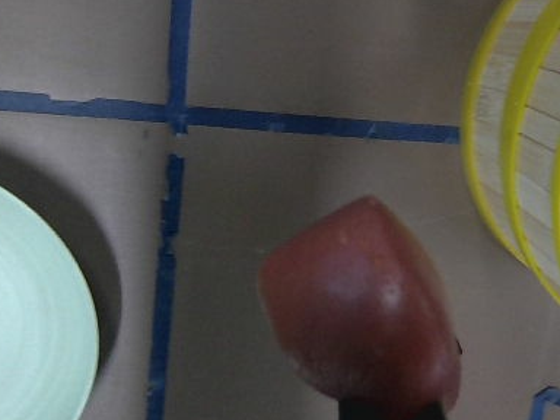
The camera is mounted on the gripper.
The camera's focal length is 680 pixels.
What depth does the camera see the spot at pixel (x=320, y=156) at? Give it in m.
0.374 m
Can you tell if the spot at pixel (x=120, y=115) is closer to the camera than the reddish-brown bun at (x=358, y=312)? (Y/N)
N
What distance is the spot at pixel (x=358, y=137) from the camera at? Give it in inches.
14.7 in
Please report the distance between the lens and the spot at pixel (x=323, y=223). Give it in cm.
16.3 cm
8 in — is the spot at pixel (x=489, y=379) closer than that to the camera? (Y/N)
N
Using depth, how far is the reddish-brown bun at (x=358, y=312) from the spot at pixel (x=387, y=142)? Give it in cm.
23.6 cm
